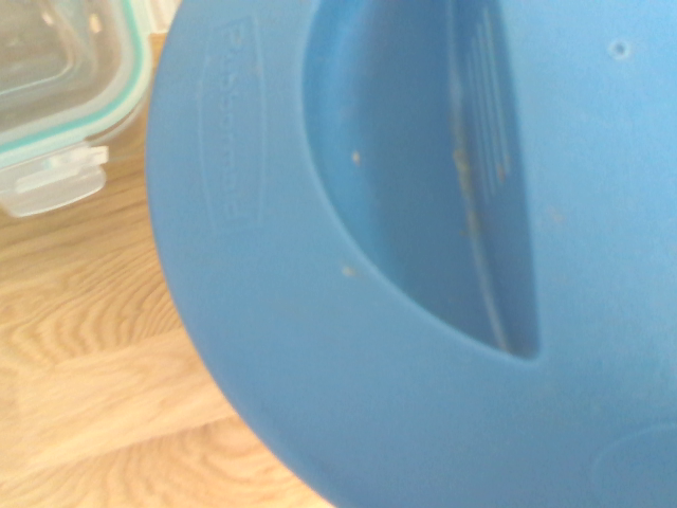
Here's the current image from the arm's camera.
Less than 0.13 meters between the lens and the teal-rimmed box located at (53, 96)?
nope
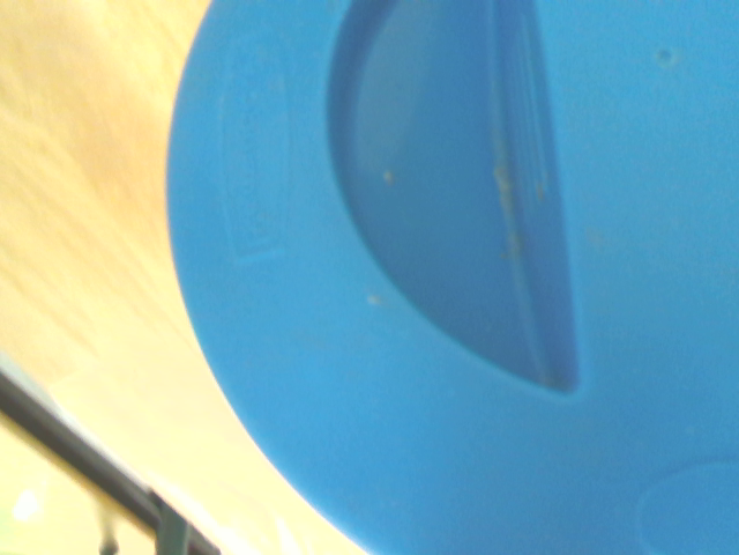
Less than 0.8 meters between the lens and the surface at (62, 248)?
yep
